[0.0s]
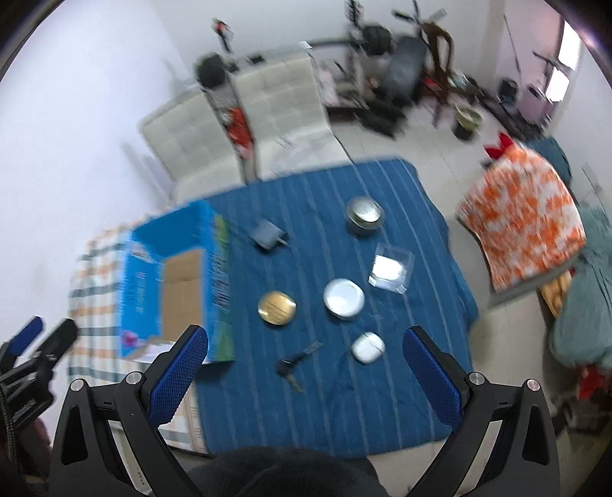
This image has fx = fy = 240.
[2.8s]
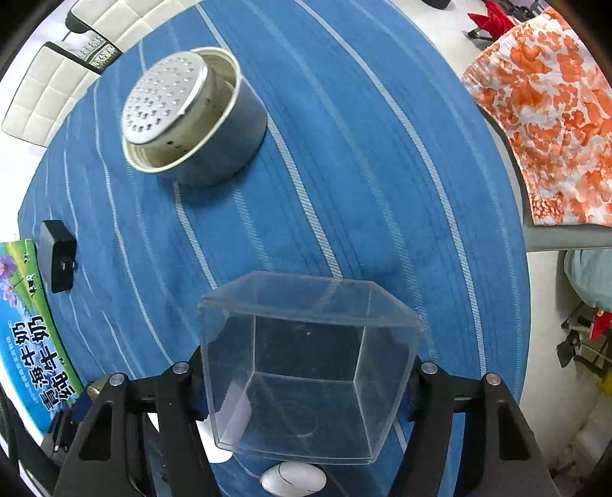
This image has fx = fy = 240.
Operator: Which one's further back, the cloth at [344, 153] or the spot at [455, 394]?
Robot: The cloth at [344, 153].
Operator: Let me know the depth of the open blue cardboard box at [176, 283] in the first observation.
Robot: Roughly 0.515 m.
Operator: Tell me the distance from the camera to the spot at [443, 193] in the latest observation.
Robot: Roughly 0.102 m.
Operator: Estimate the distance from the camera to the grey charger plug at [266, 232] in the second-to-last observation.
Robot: Roughly 0.496 m.
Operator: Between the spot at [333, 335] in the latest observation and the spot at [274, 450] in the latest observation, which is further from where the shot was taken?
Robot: The spot at [333, 335] in the latest observation.
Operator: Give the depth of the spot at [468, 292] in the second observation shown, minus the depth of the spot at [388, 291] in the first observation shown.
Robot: -0.324 m.
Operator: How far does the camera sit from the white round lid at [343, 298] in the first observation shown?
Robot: Roughly 0.407 m.
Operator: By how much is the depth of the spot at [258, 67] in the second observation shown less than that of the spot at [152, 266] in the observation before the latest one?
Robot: 0.427 m.
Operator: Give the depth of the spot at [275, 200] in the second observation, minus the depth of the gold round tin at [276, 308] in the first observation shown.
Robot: -0.320 m.
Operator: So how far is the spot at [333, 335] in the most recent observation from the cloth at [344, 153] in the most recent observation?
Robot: Roughly 0.091 m.
